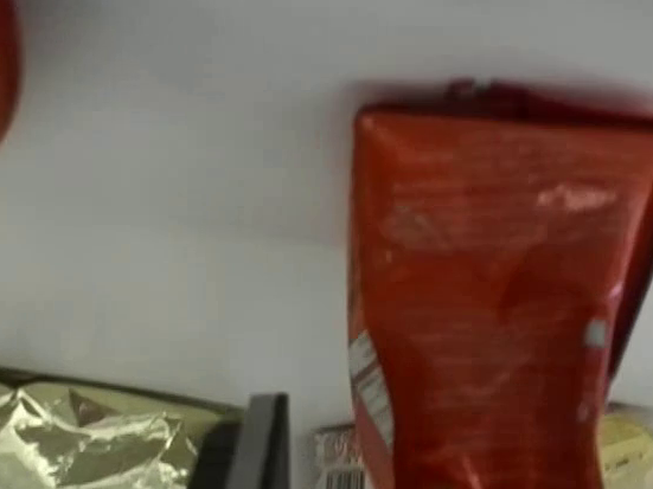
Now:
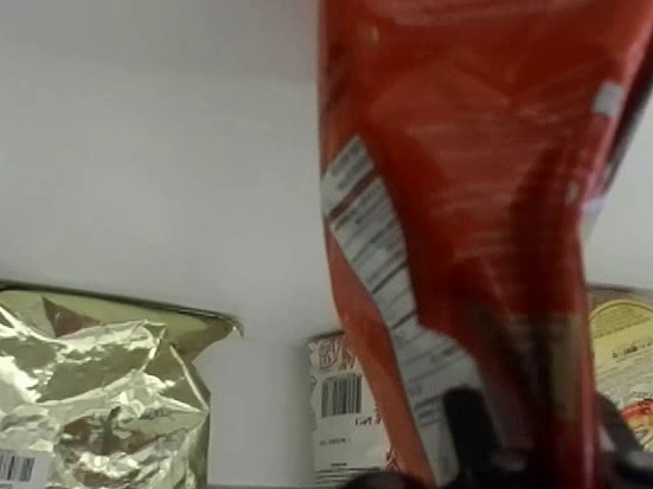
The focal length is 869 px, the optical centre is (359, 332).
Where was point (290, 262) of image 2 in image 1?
[306, 369]
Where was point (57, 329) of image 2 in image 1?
[81, 420]
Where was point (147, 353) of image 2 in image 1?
[163, 443]
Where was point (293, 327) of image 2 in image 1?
[302, 419]
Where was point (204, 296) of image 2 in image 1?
[220, 390]
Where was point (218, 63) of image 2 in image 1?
[258, 227]
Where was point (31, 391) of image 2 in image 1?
[52, 477]
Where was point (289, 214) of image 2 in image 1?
[308, 334]
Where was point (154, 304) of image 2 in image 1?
[173, 397]
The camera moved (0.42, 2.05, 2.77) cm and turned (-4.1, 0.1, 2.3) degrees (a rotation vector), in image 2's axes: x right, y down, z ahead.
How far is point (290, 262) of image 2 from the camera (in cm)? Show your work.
In image 1: (306, 369)
Lens distortion: small
With the camera's turn undone = (306, 369) rotated by (4.1, -0.1, -2.3) degrees = (305, 309)
Shift in y = 309 - 262 = 47 px
Pixels from centre = 309 - 332 = -23 px
Depth = (focal length * move down - pixels from centre * move ahead) / shift = (869 * 2.05 - (-23) * 2.77) / 47 = (1781.45 - (-63.71)) / 47 = 1845.16 / 47 = 39.3 cm
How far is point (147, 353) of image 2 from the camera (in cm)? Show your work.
In image 1: (163, 443)
Lens distortion: small
With the camera's turn undone = (163, 443) rotated by (4.1, -0.1, -2.3) degrees = (166, 388)
Shift in y = 388 - 353 = 35 px
Pixels from centre = 388 - 332 = 56 px
Depth = (focal length * move down - pixels from centre * move ahead) / shift = (869 * 2.05 - 56 * 2.77) / 35 = (1781.45 - 155.12) / 35 = 1626.33 / 35 = 46.5 cm
